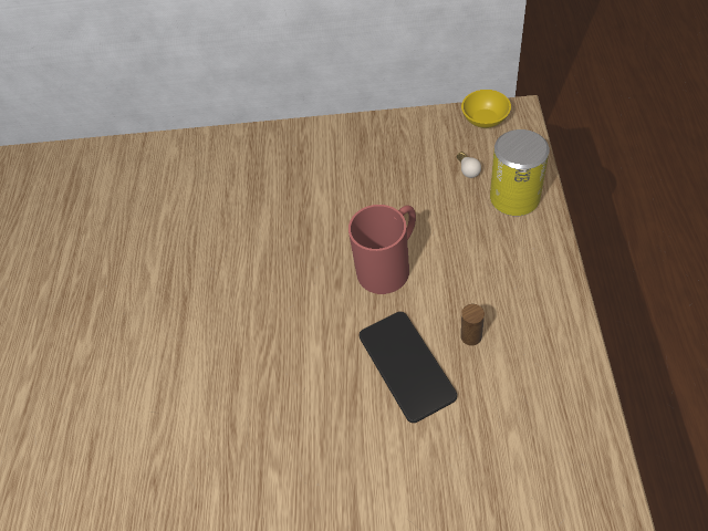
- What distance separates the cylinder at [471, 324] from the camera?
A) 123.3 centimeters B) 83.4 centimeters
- B
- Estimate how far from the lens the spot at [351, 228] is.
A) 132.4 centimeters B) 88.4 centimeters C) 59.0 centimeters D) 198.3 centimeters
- B
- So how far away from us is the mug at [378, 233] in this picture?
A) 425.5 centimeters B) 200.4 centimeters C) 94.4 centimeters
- C
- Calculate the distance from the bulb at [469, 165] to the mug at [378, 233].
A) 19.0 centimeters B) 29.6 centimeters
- A
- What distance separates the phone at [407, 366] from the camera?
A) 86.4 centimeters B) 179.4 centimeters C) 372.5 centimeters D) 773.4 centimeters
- A
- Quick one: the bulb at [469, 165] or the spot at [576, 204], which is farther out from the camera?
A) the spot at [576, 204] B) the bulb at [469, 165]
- A
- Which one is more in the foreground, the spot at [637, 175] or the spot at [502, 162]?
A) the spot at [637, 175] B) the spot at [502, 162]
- B
